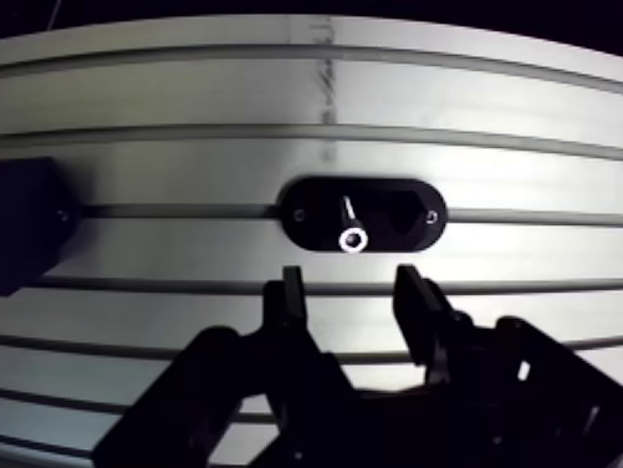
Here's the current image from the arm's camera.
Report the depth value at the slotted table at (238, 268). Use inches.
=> Approx. 11.9 inches.
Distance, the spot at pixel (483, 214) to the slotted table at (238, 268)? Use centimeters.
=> Approx. 16.7 centimeters.
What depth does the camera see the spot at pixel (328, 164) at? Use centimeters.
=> Approx. 29.2 centimeters.
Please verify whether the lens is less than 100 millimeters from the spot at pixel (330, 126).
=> No.
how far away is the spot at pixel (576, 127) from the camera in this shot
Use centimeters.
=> Approx. 29.6 centimeters.
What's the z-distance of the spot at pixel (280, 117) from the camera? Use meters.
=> Approx. 0.284 meters.
